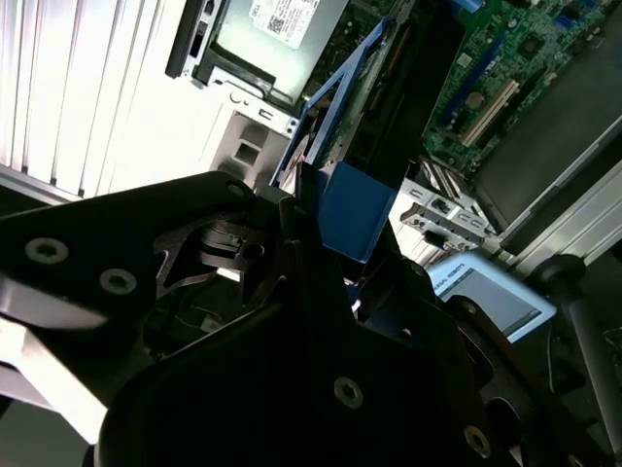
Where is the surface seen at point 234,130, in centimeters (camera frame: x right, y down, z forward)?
(-9.7, -13.0, 49.6)

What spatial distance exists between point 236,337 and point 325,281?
25 mm

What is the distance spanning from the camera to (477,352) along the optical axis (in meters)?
0.110

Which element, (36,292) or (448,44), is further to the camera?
(448,44)

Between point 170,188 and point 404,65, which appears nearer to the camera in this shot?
point 170,188

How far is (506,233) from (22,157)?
62.3 cm

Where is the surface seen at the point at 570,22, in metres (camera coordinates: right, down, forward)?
(0.270, -0.216, 0.394)

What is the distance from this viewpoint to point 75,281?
6.3 centimetres

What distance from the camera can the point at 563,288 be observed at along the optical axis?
582mm

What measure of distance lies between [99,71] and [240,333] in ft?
1.661

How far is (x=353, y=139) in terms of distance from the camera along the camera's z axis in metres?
0.132

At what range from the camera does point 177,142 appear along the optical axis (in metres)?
0.512

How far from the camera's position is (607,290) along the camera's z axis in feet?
5.333

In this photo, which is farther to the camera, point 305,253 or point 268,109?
point 268,109

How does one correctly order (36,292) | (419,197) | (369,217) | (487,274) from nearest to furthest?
(36,292), (369,217), (419,197), (487,274)

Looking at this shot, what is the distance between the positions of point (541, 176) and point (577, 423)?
0.349m

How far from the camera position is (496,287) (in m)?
0.591

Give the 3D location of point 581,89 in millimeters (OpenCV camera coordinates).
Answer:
(279, -146, 389)

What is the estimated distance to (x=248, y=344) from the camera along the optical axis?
0.073 m

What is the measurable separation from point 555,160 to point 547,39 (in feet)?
0.471

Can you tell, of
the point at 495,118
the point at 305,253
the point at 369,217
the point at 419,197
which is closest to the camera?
the point at 305,253

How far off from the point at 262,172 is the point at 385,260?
0.416 m

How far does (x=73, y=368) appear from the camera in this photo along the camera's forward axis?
0.061m
